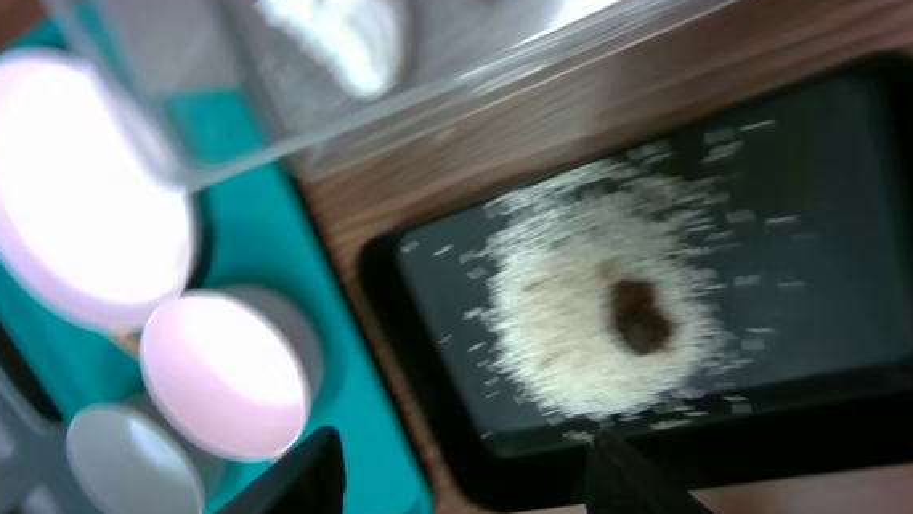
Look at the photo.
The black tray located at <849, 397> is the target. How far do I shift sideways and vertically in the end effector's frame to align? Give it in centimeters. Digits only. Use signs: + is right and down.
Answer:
[20.6, 10.7]
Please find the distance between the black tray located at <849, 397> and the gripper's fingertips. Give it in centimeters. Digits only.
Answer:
27.7
